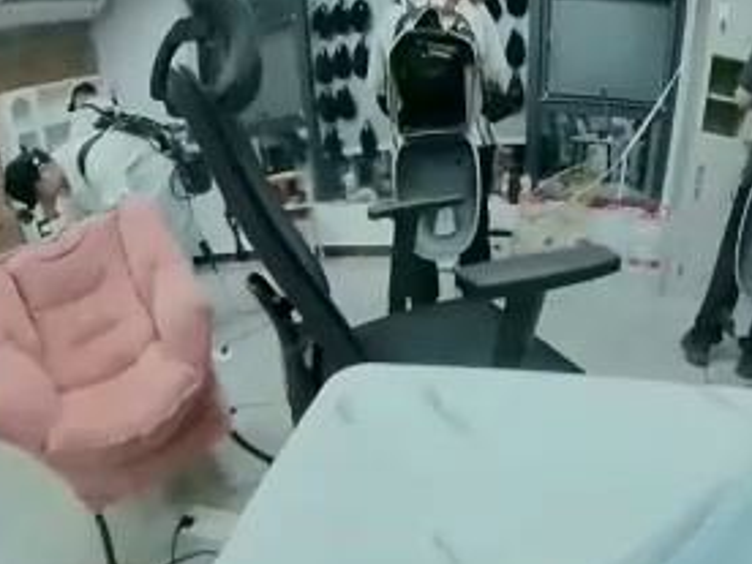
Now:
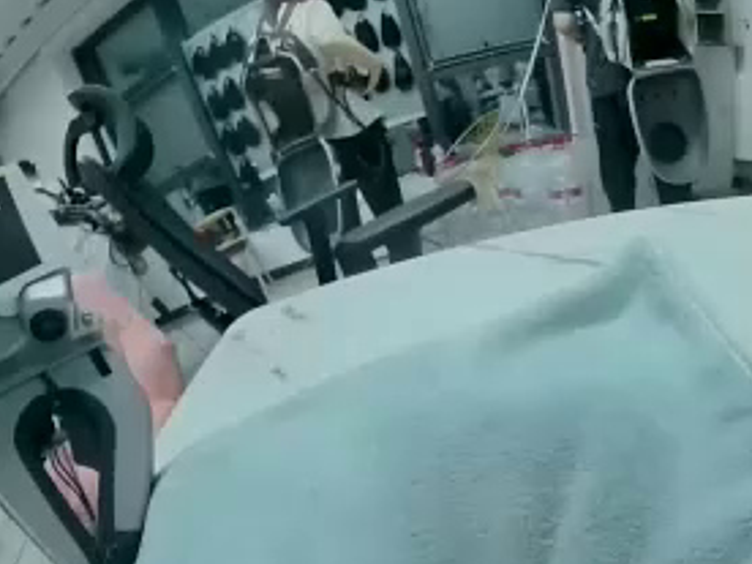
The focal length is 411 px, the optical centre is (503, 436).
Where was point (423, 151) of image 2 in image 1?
[512, 177]
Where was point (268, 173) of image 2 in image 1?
[353, 150]
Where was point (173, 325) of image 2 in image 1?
[209, 267]
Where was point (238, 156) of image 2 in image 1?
[327, 124]
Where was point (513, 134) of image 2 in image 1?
[607, 189]
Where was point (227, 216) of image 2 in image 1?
[297, 179]
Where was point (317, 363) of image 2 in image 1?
[508, 551]
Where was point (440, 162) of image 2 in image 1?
[526, 193]
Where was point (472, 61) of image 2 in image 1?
[585, 104]
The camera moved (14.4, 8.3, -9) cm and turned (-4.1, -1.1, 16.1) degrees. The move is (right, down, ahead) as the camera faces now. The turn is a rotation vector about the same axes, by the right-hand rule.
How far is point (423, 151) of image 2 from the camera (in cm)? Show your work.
Same point in image 1: (512, 177)
Lens distortion: too large to triangulate
Estimated depth ≈ 249.2 cm
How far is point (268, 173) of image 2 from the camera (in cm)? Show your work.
Same point in image 1: (353, 150)
Lens distortion: too large to triangulate
Estimated depth ≈ 258.8 cm
